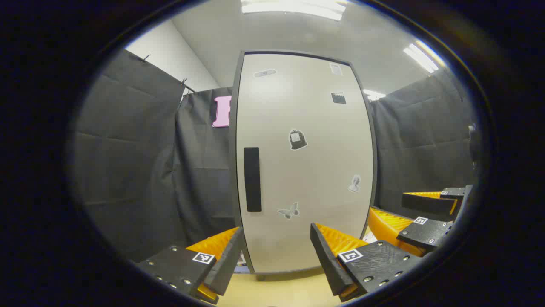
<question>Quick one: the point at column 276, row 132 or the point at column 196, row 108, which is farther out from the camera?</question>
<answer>I think the point at column 196, row 108.</answer>
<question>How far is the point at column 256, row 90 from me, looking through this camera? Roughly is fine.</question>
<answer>30 centimeters.</answer>
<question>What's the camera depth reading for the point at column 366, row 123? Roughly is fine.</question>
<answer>About 31 centimeters.</answer>
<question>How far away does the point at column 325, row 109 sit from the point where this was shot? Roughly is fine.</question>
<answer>30 centimeters from the camera.</answer>
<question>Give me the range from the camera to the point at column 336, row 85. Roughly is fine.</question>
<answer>I'd say 31 centimeters.</answer>
